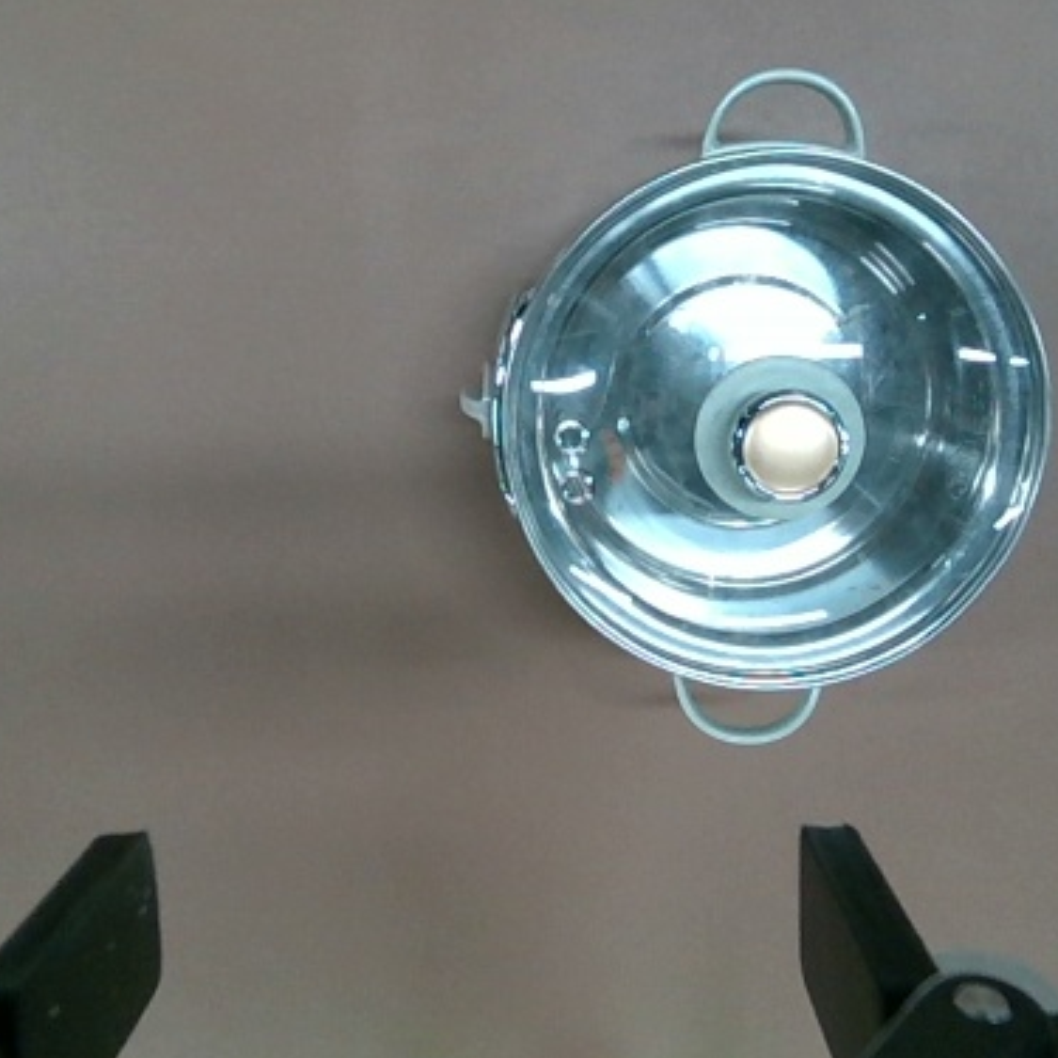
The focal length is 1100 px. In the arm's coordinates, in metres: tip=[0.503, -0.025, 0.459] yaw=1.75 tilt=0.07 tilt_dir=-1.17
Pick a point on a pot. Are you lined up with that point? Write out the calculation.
Pot: pixel (760, 410)
Where the gripper would land: (572, 483)
Error right in the image ≈ 0.078 m
Error up in the image ≈ 0.038 m
Image right, in the arm's axes = (cos(yaw), sin(yaw)) = (cos(1.75), sin(1.75)) = (-0.178, 0.984)
Image up, in the arm's axes = (-sin(yaw), cos(yaw)) = (-0.984, -0.178)
Move = error right × image right + error up × image up = 0.078 × (-0.178, 0.984) + 0.038 × (-0.984, -0.178) = (-0.051, 0.070) m
Target = tip + move = (0.503, -0.025) + (-0.051, 0.070) = (0.452, 0.045) m
Length of the move = √((-0.051)² + 0.070²) = 0.087 m
Lined up (within 0.02 m)? 0.087 ≥ 0.02, so no
